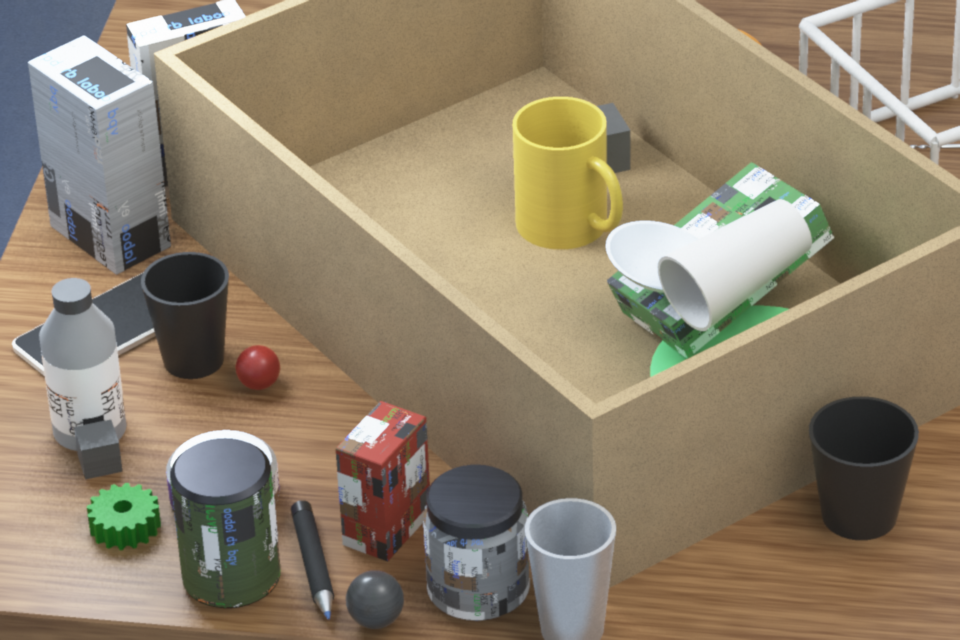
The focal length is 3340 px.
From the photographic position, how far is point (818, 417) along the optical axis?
8.203 ft

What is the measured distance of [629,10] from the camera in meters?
2.866

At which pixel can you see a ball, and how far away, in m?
[374, 599], 2.425 m

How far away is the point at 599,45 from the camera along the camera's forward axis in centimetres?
293.0

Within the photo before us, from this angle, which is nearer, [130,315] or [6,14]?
[130,315]

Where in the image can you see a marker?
(313,556)

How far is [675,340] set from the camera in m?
2.649

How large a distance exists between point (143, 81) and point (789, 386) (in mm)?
611

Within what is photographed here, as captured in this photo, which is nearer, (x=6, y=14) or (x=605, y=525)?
(x=605, y=525)

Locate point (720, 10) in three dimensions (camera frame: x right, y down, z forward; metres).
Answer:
(0.223, -0.287, 3.097)

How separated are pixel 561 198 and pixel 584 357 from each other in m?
0.156

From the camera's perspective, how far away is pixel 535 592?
2414 millimetres

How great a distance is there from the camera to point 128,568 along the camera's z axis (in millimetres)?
2513

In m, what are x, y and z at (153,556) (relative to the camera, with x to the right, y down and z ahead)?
(-0.247, 0.179, 2.523)

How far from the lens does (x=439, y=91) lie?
2964 millimetres

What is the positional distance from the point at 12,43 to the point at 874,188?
1.928 meters

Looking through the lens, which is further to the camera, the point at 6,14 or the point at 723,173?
the point at 6,14

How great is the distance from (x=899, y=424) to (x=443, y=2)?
0.642 meters

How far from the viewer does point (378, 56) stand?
2.898 metres
